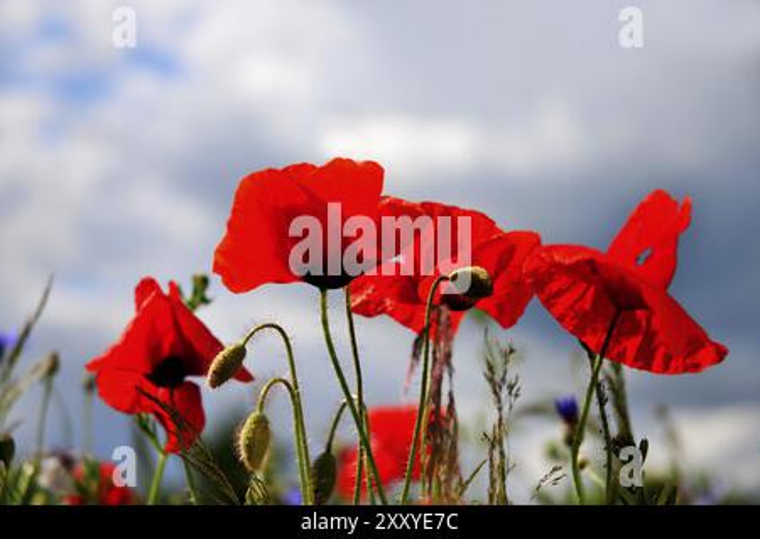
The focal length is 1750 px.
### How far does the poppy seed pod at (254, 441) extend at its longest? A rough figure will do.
approx. 20 mm

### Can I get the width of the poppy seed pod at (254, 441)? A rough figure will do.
approx. 10 mm

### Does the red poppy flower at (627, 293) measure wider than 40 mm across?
yep

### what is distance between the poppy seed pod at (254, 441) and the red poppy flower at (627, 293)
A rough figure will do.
approx. 138 mm

